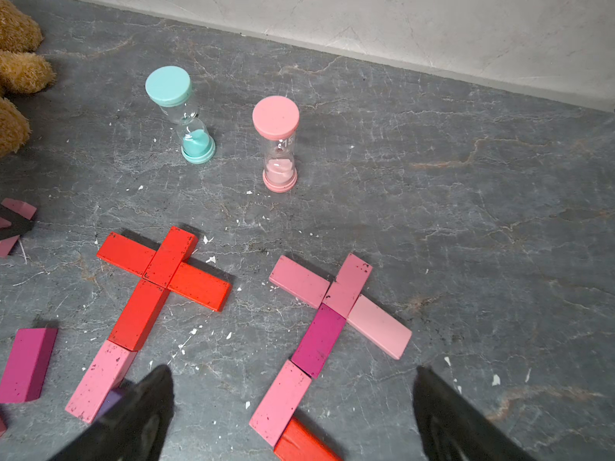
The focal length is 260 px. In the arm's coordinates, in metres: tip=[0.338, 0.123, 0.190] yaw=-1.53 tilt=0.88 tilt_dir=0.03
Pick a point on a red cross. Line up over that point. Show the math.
Red cross: pixel (165, 271)
Spot straight below the gripper: (294, 363)
Offset right in the image ≈ -0.138 m
Offset up in the image ≈ 0.081 m
Image right, in the arm's axes = (cos(yaw), sin(yaw)) = (cos(-1.53), sin(-1.53)) = (0.041, -0.999)
Image up, in the arm's axes = (-sin(yaw), cos(yaw)) = (0.999, 0.041)
Move = offset right × image right + offset up × image up = -0.138 × (0.041, -0.999) + 0.081 × (0.999, 0.041) = (0.075, 0.141) m
New position = tip + move = (0.338, 0.123) + (0.075, 0.141) = (0.413, 0.264) m
Distance to move = √(0.075² + 0.141²) = 0.160 m
Lined up before moving (within 0.02 m)? 0.160 ≥ 0.02, so no
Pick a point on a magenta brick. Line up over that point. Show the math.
Magenta brick: pixel (319, 341)
Spot straight below the gripper: (294, 363)
Offset right in the image ≈ 0.023 m
Offset up in the image ≈ 0.018 m
Image right, in the arm's axes = (cos(yaw), sin(yaw)) = (cos(-1.53), sin(-1.53)) = (0.041, -0.999)
Image up, in the arm's axes = (-sin(yaw), cos(yaw)) = (0.999, 0.041)
Move = offset right × image right + offset up × image up = 0.023 × (0.041, -0.999) + 0.018 × (0.999, 0.041) = (0.019, -0.022) m
New position = tip + move = (0.338, 0.123) + (0.019, -0.022) = (0.357, 0.101) m
Distance to move = √(0.019² + (-0.022)²) = 0.029 m
Lined up before moving (within 0.02 m)? 0.029 ≥ 0.02, so no
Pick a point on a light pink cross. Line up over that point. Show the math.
Light pink cross: pixel (340, 296)
Spot straight below the gripper: (294, 363)
Offset right in the image ≈ 0.045 m
Offset up in the image ≈ 0.058 m
Image right, in the arm's axes = (cos(yaw), sin(yaw)) = (cos(-1.53), sin(-1.53)) = (0.041, -0.999)
Image up, in the arm's axes = (-sin(yaw), cos(yaw)) = (0.999, 0.041)
Move = offset right × image right + offset up × image up = 0.045 × (0.041, -0.999) + 0.058 × (0.999, 0.041) = (0.060, -0.043) m
New position = tip + move = (0.338, 0.123) + (0.060, -0.043) = (0.398, 0.080) m
Distance to move = √(0.060² + (-0.043)²) = 0.074 m
Lined up before moving (within 0.02 m)? 0.074 ≥ 0.02, so no
